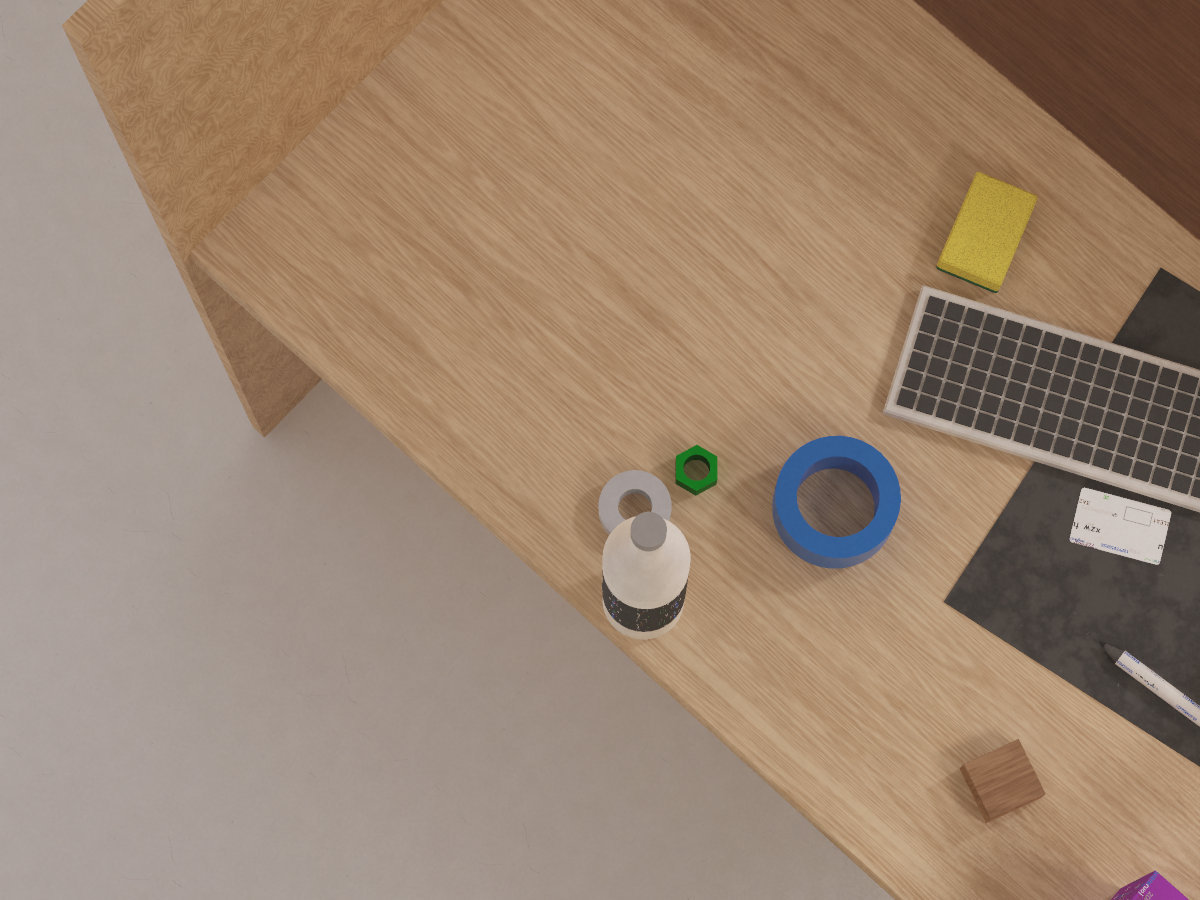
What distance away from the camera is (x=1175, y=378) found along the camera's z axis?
2662 mm

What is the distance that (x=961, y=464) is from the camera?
8.734 feet

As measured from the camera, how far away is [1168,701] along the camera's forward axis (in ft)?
8.514

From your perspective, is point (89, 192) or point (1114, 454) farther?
point (89, 192)

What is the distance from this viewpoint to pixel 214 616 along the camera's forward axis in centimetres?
332.5

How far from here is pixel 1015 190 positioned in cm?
269.6

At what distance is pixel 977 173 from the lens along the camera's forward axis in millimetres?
2701

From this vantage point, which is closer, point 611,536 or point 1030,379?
point 611,536

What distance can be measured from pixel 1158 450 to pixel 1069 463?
84 mm

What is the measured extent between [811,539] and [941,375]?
209 mm

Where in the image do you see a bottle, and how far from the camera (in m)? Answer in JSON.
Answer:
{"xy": [645, 576], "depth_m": 2.412}

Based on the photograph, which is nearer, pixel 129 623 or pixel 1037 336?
pixel 1037 336

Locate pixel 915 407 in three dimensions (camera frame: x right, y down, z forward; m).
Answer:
(0.295, -0.040, 2.659)

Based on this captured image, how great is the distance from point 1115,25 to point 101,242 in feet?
4.038

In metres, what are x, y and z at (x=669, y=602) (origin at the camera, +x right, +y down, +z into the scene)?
(0.061, 0.133, 2.478)

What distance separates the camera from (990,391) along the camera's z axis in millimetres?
2659

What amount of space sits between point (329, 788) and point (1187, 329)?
1.162 m

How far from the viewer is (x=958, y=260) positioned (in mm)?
2679

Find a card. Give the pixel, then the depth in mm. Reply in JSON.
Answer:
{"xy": [1120, 526], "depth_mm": 2645}
